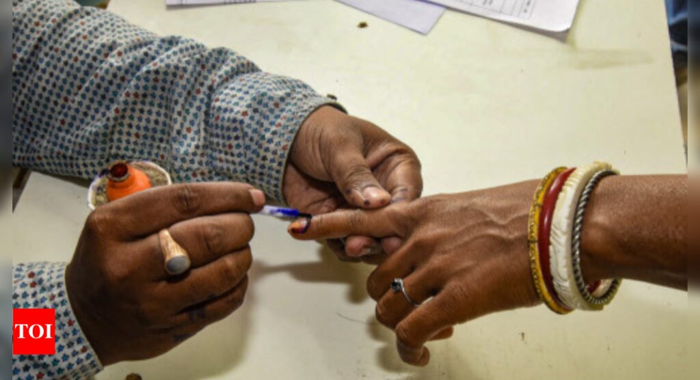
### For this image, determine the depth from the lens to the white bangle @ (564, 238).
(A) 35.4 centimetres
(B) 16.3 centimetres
A

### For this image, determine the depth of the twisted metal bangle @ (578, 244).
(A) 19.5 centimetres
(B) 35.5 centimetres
B

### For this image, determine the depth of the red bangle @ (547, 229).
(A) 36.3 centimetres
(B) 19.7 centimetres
A

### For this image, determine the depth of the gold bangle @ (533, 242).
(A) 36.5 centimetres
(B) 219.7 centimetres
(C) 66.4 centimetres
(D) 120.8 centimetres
A

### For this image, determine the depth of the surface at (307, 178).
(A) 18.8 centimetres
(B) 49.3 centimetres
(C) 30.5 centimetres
B

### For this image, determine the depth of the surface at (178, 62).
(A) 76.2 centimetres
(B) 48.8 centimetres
B

